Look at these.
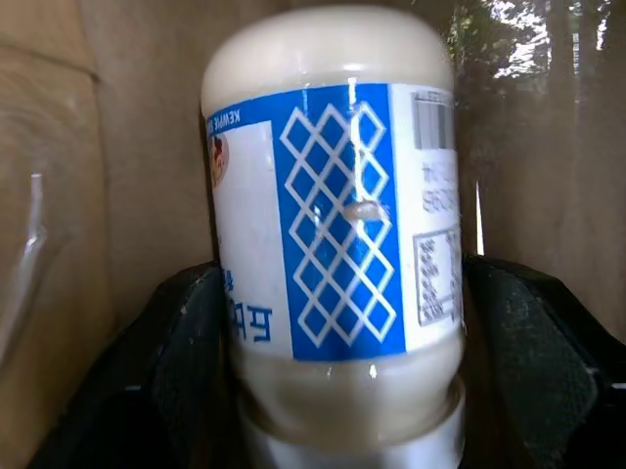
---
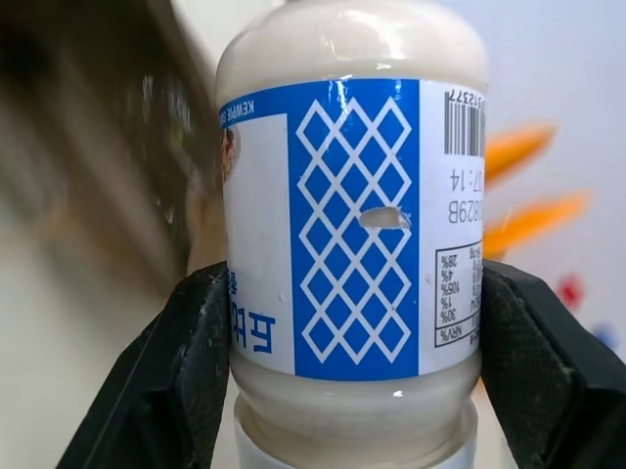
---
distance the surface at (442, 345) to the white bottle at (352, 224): 1.1 inches
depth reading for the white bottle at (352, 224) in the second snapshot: 2.6 inches
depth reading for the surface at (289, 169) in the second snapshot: 2.7 inches
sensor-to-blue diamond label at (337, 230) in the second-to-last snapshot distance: 2.8 inches
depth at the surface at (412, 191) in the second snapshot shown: 2.6 inches
